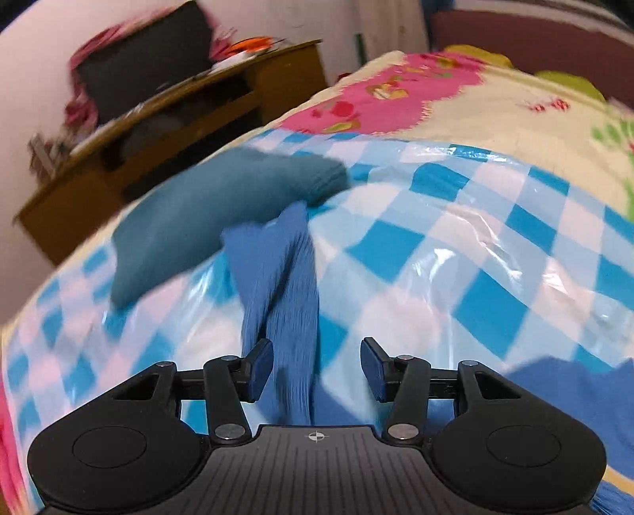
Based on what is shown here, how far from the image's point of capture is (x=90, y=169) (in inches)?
28.21

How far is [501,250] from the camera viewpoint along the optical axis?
9.05 inches

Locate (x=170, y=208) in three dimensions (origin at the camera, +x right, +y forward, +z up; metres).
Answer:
(-0.190, 0.345, 0.085)

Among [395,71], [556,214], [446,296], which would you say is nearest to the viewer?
[446,296]

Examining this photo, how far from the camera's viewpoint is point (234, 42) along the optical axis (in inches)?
40.93

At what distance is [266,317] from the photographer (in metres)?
0.223

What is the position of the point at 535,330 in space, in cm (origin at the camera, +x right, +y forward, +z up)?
(17.3, 18.5, -4.5)

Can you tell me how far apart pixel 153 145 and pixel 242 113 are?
0.356m

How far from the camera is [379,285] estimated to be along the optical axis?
23.0cm

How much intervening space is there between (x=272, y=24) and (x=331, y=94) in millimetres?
1160

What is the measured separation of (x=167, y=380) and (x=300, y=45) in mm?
1353

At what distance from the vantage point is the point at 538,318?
0.624 feet

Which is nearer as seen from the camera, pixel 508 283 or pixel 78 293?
pixel 508 283

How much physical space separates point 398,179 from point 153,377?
30.9 cm

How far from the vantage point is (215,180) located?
0.345m

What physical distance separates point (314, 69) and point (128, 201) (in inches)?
36.29

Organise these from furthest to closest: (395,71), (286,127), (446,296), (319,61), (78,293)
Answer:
(319,61) → (395,71) → (286,127) → (78,293) → (446,296)

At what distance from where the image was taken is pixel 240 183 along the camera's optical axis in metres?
0.325

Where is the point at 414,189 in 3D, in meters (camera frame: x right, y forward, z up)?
(0.103, 0.296, 0.090)

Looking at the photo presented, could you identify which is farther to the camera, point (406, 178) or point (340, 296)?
point (406, 178)

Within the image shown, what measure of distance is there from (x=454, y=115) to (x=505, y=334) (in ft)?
1.484

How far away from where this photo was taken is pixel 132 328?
27.2cm

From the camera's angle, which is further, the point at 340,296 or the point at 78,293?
the point at 78,293
